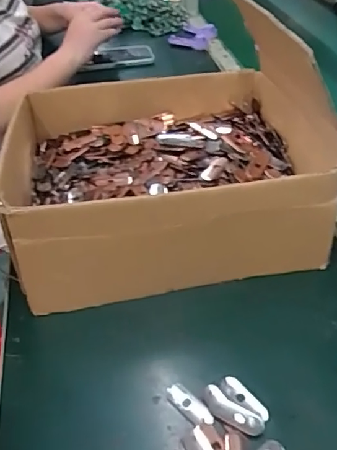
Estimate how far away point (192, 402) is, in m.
0.45
